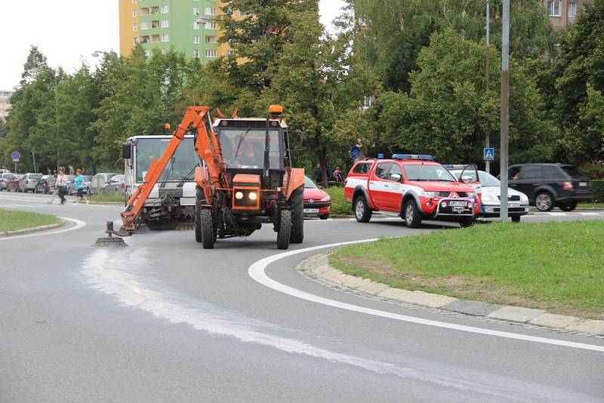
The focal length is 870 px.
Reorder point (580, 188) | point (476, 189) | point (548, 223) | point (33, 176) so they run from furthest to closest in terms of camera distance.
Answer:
1. point (33, 176)
2. point (580, 188)
3. point (476, 189)
4. point (548, 223)

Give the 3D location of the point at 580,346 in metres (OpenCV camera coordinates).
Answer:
(2.42, 1.26, 7.54)

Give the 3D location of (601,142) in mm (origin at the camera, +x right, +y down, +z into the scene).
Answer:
(14652, -2901, 42406)

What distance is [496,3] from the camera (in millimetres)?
56844

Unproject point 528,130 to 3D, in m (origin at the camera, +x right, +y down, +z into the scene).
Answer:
(11.84, -3.68, 45.22)

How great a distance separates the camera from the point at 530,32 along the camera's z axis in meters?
58.0

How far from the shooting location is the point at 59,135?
250 ft

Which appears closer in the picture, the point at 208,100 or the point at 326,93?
the point at 326,93

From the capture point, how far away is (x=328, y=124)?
138 feet

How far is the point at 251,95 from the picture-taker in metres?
50.7

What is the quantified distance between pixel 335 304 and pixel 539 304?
2339 mm

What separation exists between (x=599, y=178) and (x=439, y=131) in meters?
8.77

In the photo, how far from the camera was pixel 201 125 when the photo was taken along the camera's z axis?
18766 millimetres

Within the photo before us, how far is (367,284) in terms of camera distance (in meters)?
11.8

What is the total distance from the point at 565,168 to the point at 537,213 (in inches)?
122

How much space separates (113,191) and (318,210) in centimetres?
2883

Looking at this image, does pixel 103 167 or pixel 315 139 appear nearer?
pixel 315 139

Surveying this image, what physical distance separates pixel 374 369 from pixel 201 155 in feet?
40.3

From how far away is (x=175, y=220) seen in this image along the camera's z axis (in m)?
24.3

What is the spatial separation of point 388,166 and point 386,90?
31880mm

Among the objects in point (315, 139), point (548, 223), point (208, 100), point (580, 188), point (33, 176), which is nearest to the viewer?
point (548, 223)

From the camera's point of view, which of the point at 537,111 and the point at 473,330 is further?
the point at 537,111

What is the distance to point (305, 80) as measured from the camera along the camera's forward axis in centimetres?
4272
